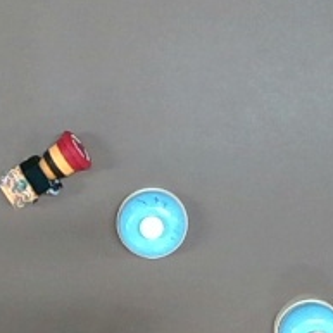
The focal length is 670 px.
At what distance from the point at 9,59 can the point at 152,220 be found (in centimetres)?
19.1

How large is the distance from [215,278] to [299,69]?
0.20 m

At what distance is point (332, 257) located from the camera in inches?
23.94

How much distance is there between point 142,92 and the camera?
0.60 metres

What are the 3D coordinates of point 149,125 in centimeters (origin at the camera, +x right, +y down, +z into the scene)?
(-1.5, -3.6, 60.6)

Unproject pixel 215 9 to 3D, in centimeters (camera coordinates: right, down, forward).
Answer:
(4.3, -13.7, 60.2)

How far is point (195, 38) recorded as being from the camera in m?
0.60

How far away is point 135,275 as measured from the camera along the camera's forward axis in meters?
0.61

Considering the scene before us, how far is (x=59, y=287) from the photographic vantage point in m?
0.61

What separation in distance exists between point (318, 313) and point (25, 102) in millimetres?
323

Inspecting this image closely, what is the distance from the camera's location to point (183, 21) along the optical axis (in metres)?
0.60

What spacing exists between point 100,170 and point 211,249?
4.87 inches

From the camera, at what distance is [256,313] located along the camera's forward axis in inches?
24.05

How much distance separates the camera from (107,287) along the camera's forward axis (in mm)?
611

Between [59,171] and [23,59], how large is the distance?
108 millimetres

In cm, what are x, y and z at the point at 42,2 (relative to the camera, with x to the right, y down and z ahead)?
(-10.9, -14.3, 60.3)

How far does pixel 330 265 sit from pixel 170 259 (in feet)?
0.49

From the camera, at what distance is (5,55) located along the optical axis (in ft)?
1.99
